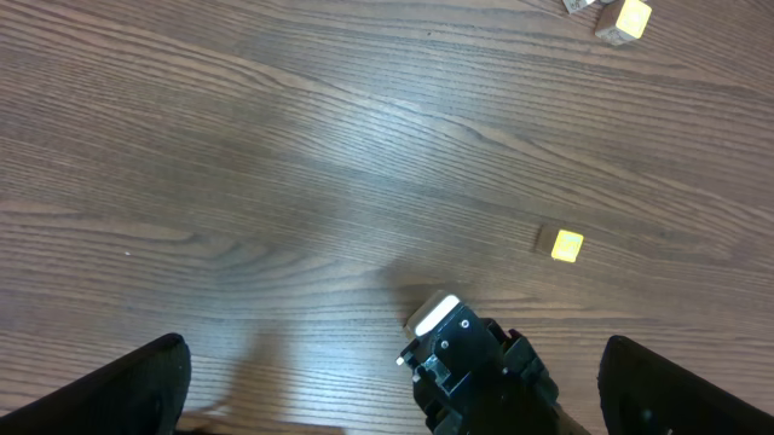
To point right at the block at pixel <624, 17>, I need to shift 22.1 cm right and 8.1 cm up.
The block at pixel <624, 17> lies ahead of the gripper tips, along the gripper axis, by 34.0 cm.
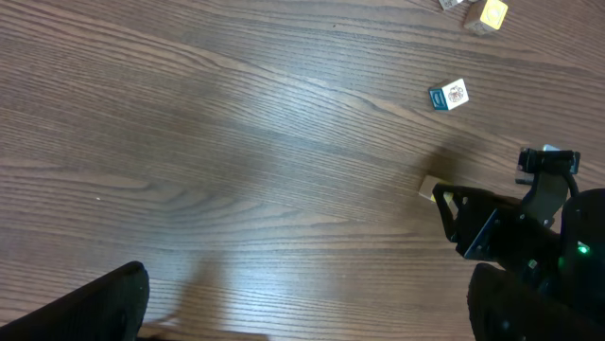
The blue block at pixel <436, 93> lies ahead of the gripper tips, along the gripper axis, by 31.8 cm.
